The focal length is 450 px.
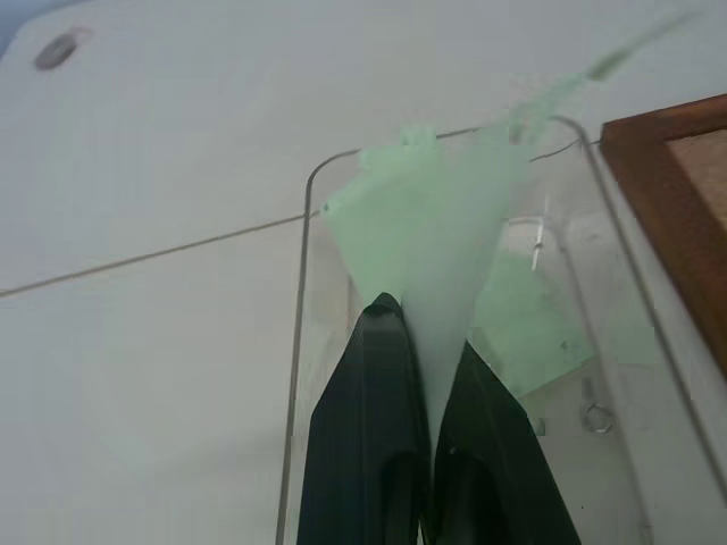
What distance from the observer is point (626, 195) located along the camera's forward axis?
0.658 feet

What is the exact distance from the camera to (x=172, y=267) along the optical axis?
0.263 meters

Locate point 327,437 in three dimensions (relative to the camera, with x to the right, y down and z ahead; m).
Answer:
(-0.005, 0.023, 0.063)

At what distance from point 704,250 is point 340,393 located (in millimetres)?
179

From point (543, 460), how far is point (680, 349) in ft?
0.466

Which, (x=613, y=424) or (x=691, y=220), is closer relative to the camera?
(x=613, y=424)

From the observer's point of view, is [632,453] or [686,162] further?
[686,162]

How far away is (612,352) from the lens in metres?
0.174

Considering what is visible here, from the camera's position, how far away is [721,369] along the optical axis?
158 millimetres

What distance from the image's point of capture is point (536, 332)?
186 mm

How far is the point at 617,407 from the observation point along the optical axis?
0.165 metres

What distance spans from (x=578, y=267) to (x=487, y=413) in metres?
0.151

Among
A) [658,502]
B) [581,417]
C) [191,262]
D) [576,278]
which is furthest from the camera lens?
[191,262]

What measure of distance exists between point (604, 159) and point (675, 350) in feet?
0.318

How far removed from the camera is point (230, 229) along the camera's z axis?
0.872 ft

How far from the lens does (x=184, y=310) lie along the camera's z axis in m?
0.243

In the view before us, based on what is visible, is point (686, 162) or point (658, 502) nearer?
point (658, 502)

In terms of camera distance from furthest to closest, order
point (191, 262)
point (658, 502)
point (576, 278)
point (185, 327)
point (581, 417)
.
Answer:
point (191, 262) > point (185, 327) > point (576, 278) > point (581, 417) > point (658, 502)

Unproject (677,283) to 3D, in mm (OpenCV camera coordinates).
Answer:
(126, 4, 176)

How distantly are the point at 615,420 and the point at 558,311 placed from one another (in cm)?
4.7

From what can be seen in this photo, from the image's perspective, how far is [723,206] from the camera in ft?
0.608

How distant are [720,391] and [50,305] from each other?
34.4 cm

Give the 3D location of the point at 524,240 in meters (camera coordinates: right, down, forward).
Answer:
(0.076, -0.016, 0.208)
